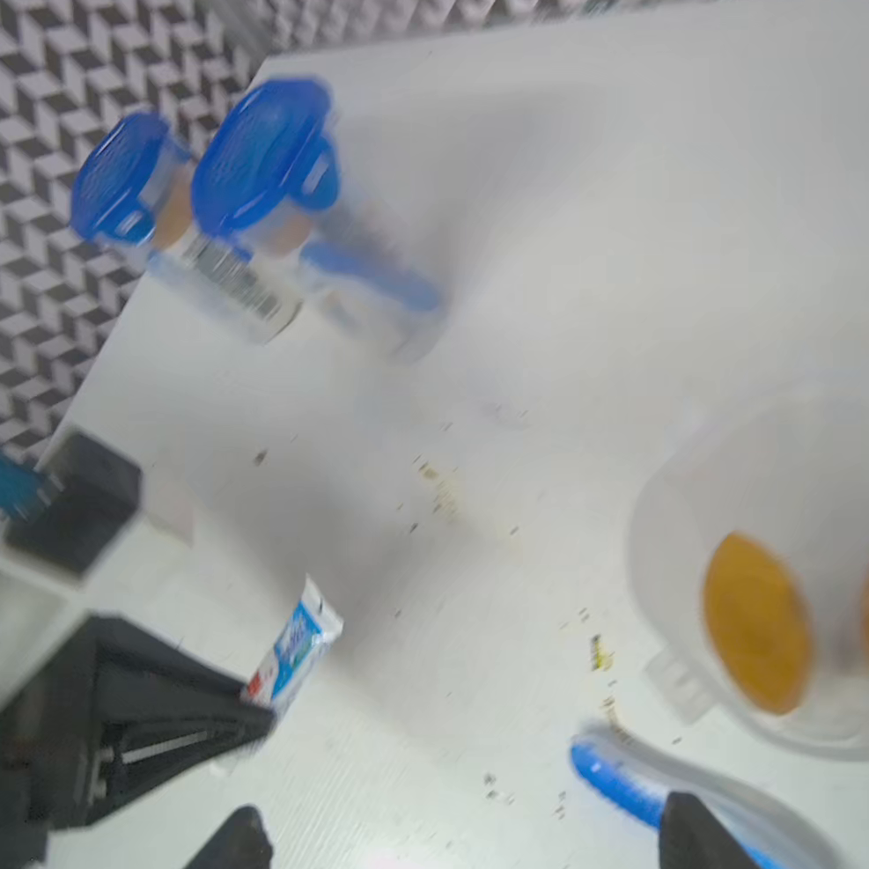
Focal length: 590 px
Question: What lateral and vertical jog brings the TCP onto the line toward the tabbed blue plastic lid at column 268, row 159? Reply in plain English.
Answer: That's 8.0 cm to the left and 9.8 cm up.

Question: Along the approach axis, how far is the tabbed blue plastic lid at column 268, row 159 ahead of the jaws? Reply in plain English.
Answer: Estimated 25.7 cm.

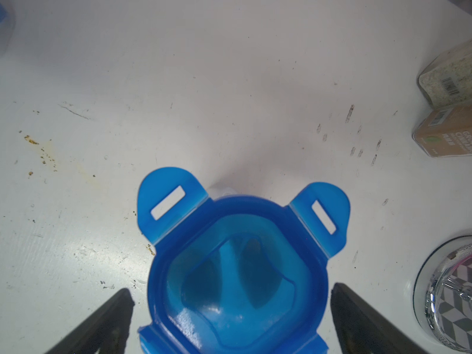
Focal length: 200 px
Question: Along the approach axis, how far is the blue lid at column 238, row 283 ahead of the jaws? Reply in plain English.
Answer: Estimated 0.9 cm.

